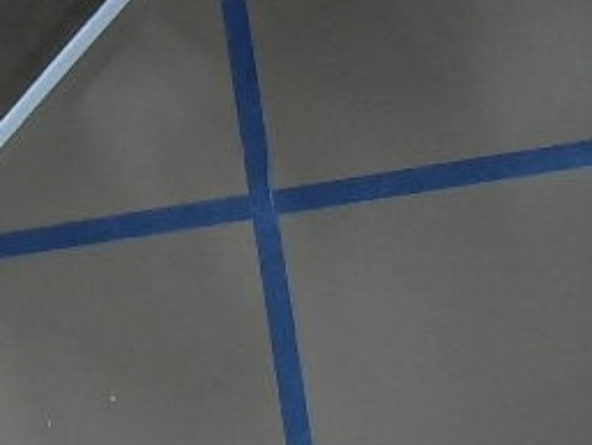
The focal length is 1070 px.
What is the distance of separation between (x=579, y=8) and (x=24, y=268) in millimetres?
233

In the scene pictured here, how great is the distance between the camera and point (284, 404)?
0.398 metres

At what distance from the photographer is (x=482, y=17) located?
42.2cm

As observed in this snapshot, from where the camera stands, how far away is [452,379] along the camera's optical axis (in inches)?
15.78

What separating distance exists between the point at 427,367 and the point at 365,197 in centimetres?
6.9

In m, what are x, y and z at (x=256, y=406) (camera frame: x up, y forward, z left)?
(-0.069, 0.398, 0.015)

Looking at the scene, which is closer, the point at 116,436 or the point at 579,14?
the point at 116,436

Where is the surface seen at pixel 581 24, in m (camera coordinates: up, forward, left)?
(0.075, 0.422, -0.108)

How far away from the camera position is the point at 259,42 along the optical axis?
1.376ft

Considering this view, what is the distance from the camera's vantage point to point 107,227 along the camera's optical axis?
1.336 feet

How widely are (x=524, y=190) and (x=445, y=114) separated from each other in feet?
0.135

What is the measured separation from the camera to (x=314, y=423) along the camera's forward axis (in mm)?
398

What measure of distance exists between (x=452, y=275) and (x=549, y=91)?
0.079 m

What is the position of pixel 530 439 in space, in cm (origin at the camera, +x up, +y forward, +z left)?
(-8.1, 39.8, -8.7)

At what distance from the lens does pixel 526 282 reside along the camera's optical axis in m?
0.407

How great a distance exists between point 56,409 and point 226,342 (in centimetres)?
6.9

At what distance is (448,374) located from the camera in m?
0.401

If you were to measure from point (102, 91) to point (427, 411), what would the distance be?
0.570 feet

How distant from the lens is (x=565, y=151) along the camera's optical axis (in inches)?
16.30
